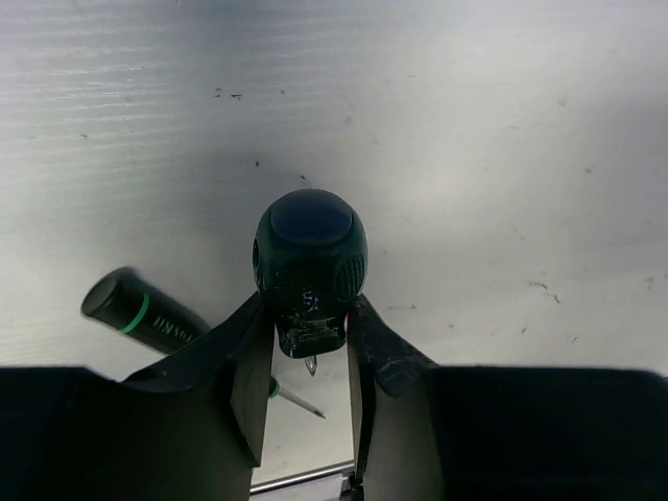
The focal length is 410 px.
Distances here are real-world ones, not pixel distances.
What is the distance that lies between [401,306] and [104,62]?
151 mm

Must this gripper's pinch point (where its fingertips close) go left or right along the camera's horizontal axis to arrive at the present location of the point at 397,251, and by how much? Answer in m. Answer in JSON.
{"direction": "right", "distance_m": 0.036}

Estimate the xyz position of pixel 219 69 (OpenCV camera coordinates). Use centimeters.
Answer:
(-3.0, -5.3, 11.6)

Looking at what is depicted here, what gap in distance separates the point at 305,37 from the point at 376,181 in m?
0.06

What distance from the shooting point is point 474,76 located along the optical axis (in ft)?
0.45

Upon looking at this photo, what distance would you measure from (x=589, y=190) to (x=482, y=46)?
0.309ft

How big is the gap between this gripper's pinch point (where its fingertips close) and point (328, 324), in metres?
0.02

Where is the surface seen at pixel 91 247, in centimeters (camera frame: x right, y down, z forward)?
(-8.0, -0.2, 13.8)

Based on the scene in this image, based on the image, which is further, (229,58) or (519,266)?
(519,266)

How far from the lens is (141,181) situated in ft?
0.42

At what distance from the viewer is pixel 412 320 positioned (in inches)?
8.11

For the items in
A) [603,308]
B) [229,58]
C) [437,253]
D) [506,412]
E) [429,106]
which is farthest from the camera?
[603,308]

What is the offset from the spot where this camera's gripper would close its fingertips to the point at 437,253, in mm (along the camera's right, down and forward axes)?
(55, -17, 33)

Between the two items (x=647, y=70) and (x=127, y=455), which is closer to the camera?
(x=127, y=455)

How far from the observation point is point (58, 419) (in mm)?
35

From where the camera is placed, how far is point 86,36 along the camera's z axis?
0.10 metres

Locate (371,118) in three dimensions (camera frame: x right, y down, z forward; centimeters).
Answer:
(1.5, -4.5, 13.7)

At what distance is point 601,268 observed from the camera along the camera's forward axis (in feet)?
0.73

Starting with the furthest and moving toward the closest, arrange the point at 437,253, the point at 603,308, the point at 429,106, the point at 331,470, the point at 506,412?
the point at 331,470 > the point at 603,308 > the point at 437,253 > the point at 429,106 > the point at 506,412

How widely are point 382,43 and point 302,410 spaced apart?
0.611 feet

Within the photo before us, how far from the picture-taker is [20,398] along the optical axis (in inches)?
1.30

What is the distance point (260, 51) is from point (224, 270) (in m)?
0.08

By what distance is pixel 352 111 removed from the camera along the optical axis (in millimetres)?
134

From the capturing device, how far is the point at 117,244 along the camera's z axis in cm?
14.0

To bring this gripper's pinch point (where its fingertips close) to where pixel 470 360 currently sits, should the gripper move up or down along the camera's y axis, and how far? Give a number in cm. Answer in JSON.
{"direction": "down", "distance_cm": 4.6}

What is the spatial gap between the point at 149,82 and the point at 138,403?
9.9 cm

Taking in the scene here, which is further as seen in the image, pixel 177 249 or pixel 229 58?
pixel 177 249
